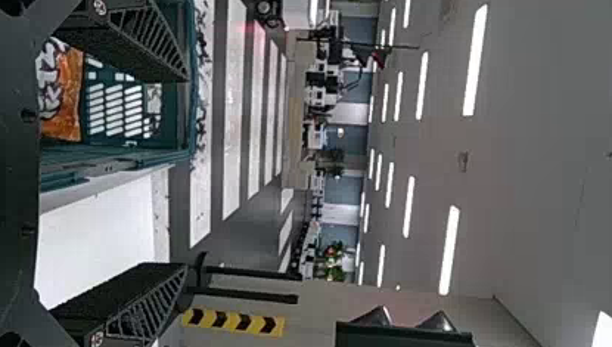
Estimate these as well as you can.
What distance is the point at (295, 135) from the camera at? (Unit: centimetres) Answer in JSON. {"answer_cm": 718.7}
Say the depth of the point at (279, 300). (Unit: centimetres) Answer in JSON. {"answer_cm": 237.3}
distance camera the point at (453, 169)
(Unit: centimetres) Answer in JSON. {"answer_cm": 428.1}
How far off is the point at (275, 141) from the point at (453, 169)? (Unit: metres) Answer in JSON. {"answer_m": 2.908}
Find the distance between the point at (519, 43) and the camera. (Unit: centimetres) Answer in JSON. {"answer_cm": 290.2}
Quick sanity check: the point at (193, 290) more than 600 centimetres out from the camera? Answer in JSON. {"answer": false}
